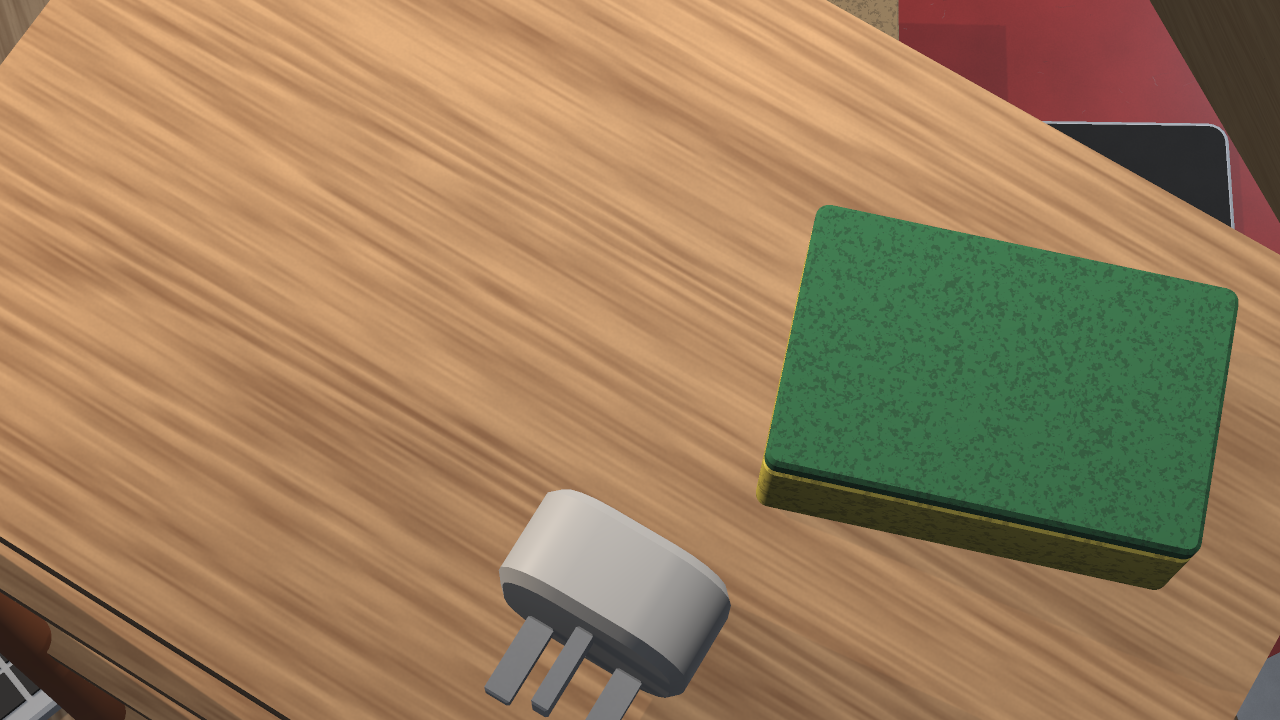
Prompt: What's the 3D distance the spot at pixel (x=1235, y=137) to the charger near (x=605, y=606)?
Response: 147.6 centimetres

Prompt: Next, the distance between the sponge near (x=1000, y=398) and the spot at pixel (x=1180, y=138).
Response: 71.8 centimetres

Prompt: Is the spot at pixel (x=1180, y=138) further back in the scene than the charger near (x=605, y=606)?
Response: Yes

